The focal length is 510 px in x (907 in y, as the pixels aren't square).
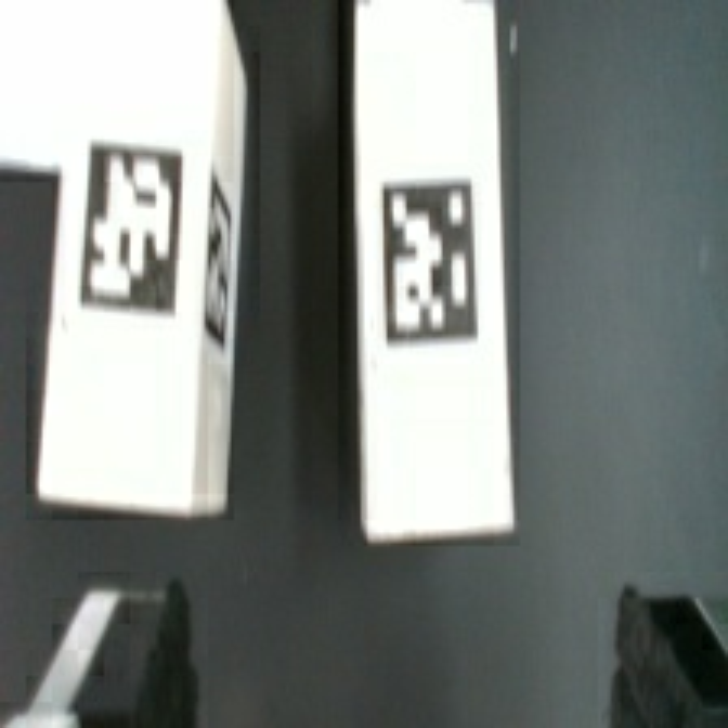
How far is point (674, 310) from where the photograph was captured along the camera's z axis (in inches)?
5.54

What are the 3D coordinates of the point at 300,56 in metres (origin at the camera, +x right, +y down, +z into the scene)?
(-0.018, -0.045, 0.137)

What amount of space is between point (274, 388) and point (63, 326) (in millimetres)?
49

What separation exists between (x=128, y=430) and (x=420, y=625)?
0.075 m

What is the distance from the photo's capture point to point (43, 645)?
127 mm

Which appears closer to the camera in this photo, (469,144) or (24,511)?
(469,144)

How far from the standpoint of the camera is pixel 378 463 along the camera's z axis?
101 millimetres

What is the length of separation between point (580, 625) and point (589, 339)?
0.043 m

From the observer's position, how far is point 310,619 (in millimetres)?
131

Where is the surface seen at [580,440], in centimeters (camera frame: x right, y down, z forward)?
(5.6, 1.2, 13.7)

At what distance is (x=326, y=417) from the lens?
13.4 cm

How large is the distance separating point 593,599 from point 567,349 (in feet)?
0.124

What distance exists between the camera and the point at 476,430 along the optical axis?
4.04 inches

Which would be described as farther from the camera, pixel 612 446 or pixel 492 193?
pixel 612 446

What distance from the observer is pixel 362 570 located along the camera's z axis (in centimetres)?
13.3

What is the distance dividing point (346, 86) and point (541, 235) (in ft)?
0.188

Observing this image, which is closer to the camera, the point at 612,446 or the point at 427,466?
the point at 427,466

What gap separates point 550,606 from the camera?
0.445 feet

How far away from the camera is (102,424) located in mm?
100

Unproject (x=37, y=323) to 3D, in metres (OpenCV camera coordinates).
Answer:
(-0.084, -0.005, 0.130)

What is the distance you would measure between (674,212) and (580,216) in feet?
0.087
